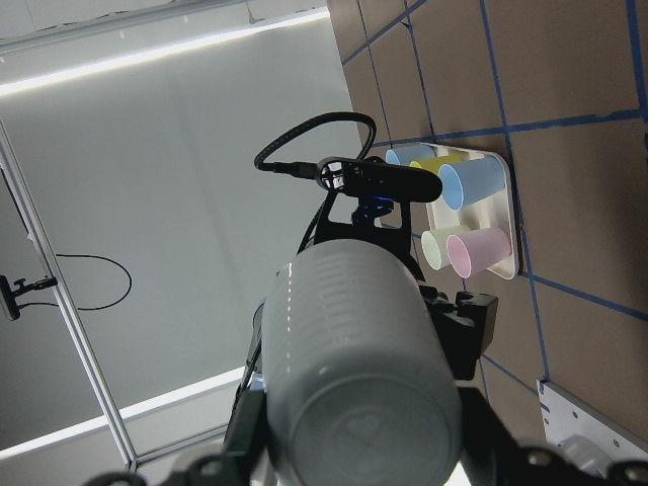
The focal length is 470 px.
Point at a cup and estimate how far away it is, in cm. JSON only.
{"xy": [476, 250], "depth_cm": 76.0}
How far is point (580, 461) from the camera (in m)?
0.701
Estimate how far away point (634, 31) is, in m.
0.457
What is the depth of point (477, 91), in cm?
74.4
